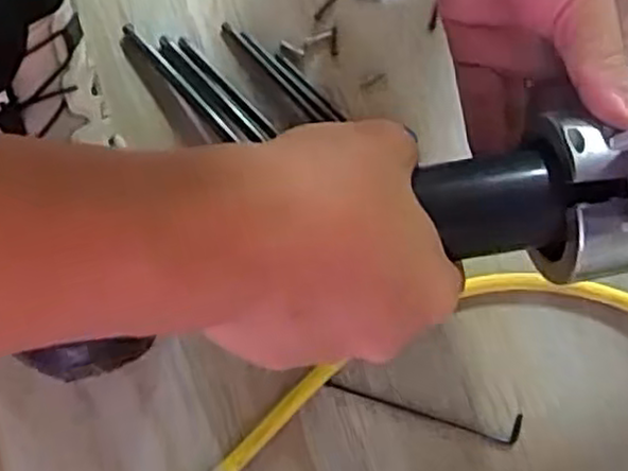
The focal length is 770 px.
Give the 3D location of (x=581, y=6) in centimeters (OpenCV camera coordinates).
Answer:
(9.9, -8.5, 28.4)

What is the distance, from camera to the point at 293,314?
25.0cm

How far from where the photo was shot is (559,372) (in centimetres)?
41.1

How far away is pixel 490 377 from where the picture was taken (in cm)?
41.1

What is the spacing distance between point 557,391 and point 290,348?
19.9 centimetres

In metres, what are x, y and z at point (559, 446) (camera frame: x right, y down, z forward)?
(0.128, 0.110, 0.399)

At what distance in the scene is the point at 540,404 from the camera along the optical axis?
40.5cm

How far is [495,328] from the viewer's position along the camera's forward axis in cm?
41.6

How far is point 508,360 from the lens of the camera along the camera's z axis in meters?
0.41

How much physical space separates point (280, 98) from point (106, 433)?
0.713ft

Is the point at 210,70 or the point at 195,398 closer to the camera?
the point at 195,398

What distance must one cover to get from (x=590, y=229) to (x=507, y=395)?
0.16 m

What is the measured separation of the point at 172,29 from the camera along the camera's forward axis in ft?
1.61

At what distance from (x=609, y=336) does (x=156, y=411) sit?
0.25m

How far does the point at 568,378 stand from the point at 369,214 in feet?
0.71

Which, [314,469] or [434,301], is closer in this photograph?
[434,301]

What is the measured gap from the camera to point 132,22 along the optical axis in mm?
496

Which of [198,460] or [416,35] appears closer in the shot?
[198,460]

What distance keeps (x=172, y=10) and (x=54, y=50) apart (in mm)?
135

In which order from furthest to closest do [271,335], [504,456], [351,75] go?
[351,75]
[504,456]
[271,335]

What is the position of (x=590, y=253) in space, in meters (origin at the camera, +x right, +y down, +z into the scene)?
(0.102, 0.006, 0.283)

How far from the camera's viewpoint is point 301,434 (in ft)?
1.34

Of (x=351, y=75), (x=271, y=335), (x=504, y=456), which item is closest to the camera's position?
(x=271, y=335)
